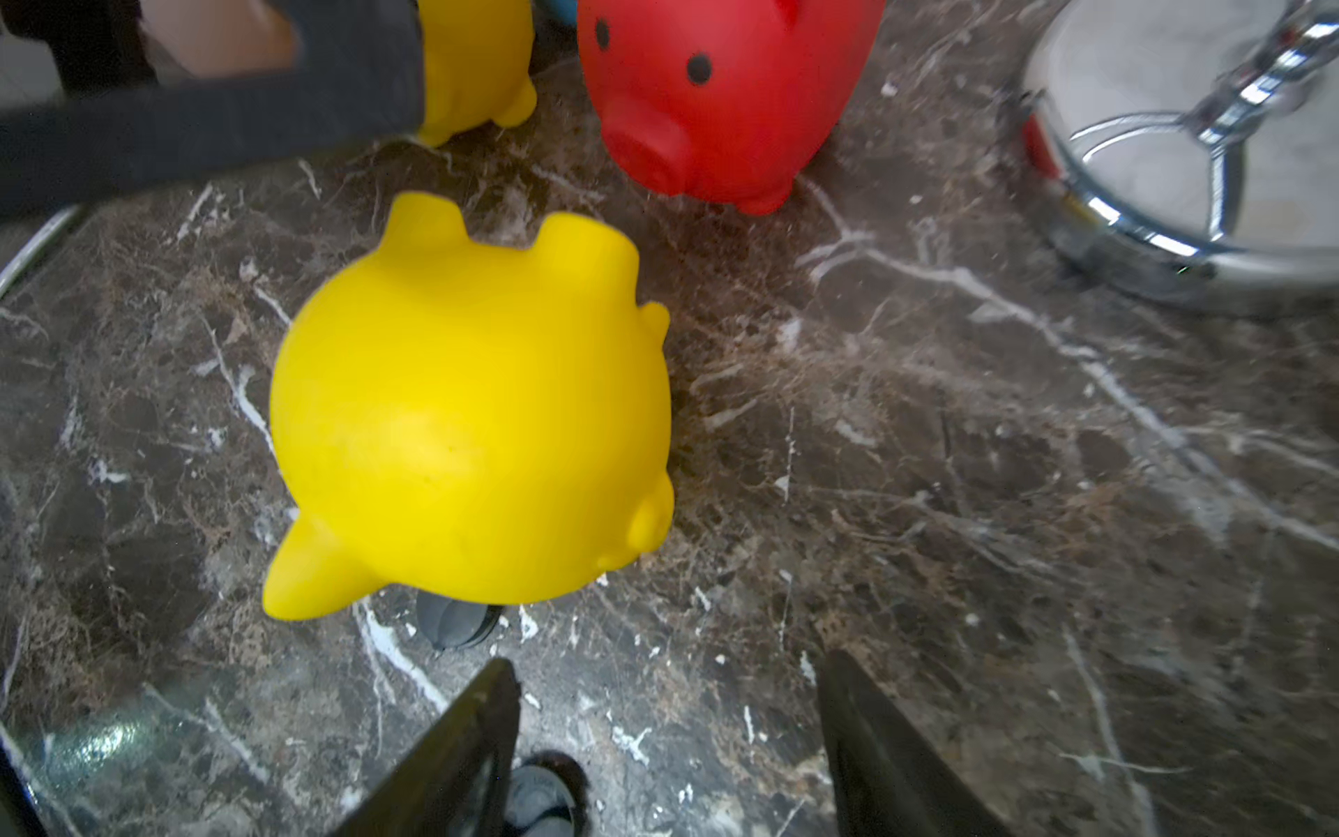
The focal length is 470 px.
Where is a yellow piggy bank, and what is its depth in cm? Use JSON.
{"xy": [471, 388], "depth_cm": 10.4}
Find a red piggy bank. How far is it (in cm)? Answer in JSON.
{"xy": [722, 82], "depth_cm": 14.5}
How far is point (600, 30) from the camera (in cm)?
15.5
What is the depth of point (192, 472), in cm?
23.9
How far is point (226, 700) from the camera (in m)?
0.204
